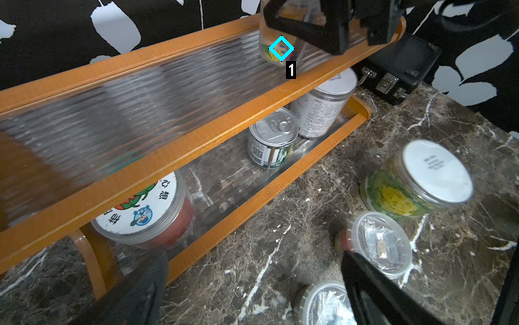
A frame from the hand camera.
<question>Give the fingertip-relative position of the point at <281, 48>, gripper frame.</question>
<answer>2.7 cm to the right, 9.7 cm up and 15.2 cm forward from the fingertips.</answer>
